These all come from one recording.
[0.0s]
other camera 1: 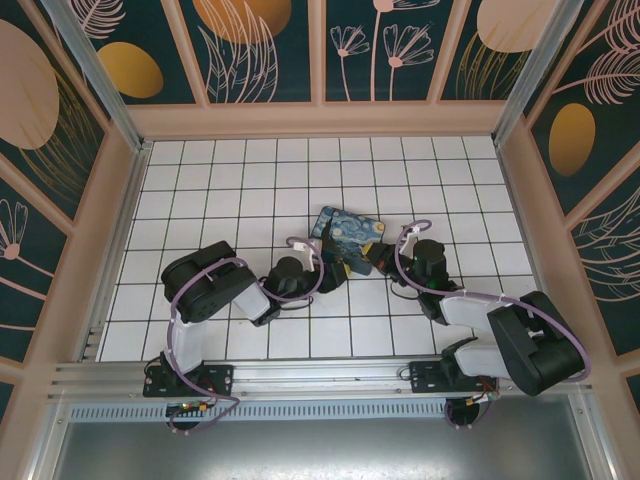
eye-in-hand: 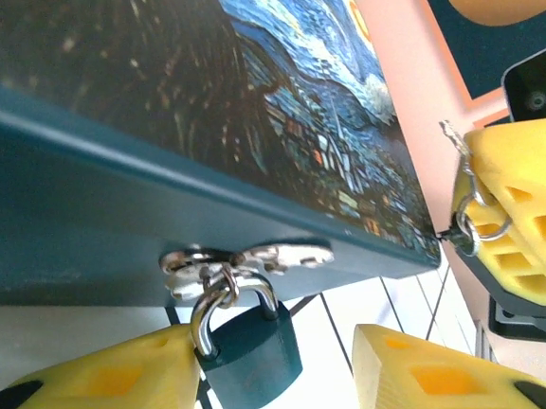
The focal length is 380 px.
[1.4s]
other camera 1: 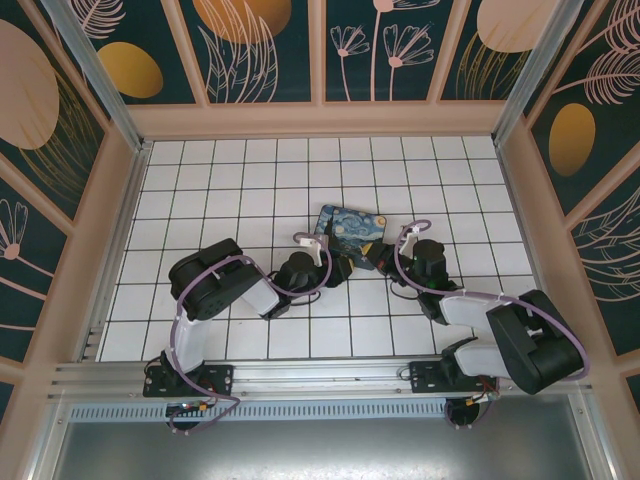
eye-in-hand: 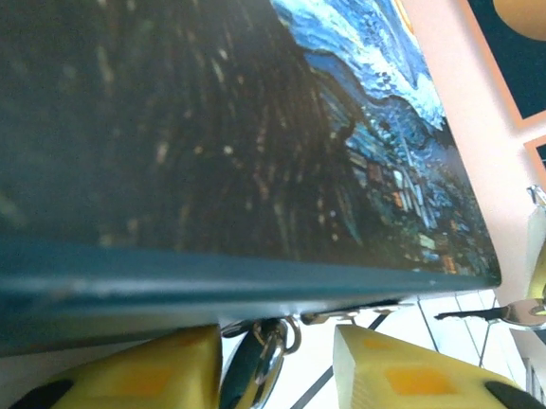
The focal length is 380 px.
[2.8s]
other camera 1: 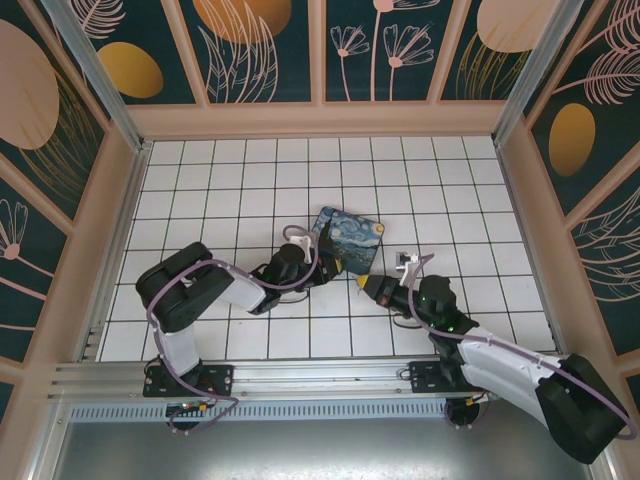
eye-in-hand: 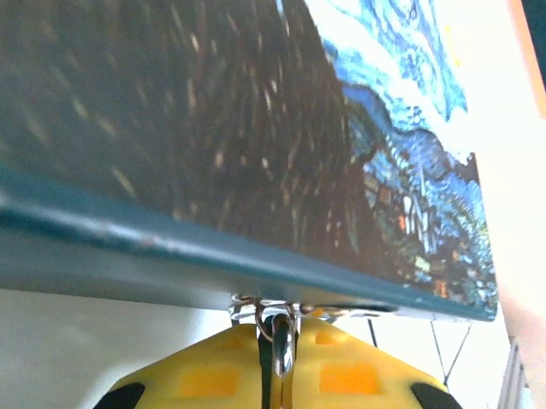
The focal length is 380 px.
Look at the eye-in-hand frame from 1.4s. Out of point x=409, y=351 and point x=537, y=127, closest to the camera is point x=409, y=351.
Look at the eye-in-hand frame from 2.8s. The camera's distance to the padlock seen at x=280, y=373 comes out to 7.0 cm.
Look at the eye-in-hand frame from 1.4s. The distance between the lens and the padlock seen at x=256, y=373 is 9.1 cm.
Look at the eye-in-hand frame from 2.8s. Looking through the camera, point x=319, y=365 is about 7.0 cm away.
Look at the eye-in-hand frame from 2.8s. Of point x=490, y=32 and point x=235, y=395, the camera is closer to point x=235, y=395.
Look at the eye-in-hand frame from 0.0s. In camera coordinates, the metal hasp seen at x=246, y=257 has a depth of 6.7 cm.
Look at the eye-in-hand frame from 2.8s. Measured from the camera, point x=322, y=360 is 7.2 cm away.
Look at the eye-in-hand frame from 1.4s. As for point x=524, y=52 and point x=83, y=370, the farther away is point x=524, y=52.
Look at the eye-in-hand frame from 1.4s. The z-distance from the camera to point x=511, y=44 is 51.1 cm.
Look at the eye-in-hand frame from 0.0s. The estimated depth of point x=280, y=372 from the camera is 9.0 cm.
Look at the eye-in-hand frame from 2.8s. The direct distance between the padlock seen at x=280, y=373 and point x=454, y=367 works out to 30.4 cm.
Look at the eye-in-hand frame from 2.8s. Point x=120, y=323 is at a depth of 10.1 cm.
